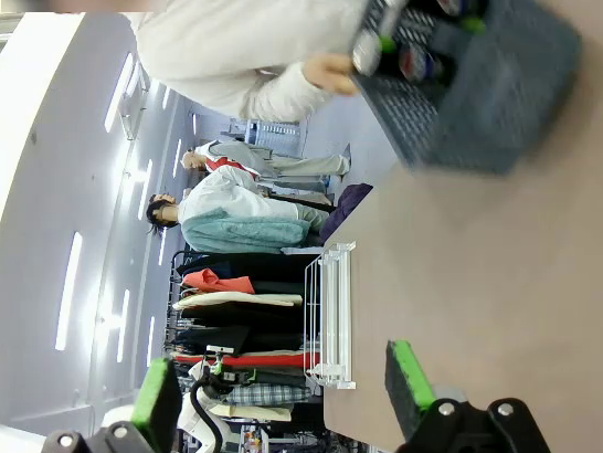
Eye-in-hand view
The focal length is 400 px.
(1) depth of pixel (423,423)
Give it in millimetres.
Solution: about 92 millimetres
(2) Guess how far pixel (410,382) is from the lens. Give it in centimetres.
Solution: about 11.3 centimetres
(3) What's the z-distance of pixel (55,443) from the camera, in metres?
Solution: about 0.079 metres
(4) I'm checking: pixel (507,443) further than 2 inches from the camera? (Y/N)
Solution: Y
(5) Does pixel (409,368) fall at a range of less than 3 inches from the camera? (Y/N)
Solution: N
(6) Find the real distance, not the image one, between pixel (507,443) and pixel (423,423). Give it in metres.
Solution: about 0.023 metres
